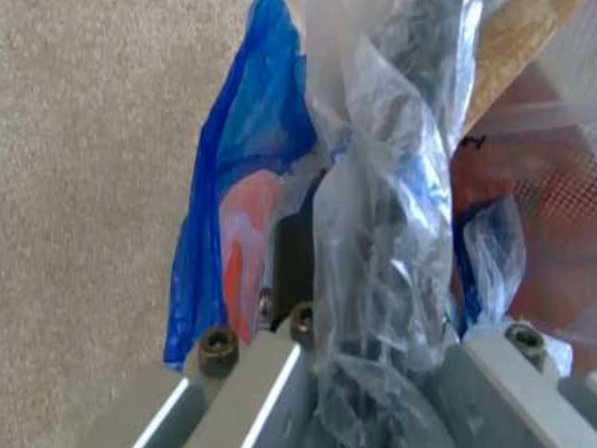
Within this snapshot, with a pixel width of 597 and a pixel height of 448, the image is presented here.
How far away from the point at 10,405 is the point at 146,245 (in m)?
0.137

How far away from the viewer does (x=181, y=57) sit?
44.2 centimetres

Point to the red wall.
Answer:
(539, 200)

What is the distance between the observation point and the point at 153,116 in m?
0.423

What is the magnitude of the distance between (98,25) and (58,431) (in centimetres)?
26.6

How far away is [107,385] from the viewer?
0.381 m

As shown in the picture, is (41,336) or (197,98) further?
(197,98)

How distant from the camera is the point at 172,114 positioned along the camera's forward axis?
431 mm

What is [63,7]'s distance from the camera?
1.304 feet

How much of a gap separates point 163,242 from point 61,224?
0.085 m

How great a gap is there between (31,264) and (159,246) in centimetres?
10.3

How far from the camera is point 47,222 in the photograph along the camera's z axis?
1.228 ft

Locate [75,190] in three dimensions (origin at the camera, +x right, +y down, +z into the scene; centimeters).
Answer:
(-19.2, -2.2, 38.7)

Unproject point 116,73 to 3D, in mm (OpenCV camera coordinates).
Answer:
(-169, -104, 414)

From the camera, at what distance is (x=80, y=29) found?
40.3 centimetres

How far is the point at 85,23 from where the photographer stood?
406mm

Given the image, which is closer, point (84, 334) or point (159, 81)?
point (84, 334)
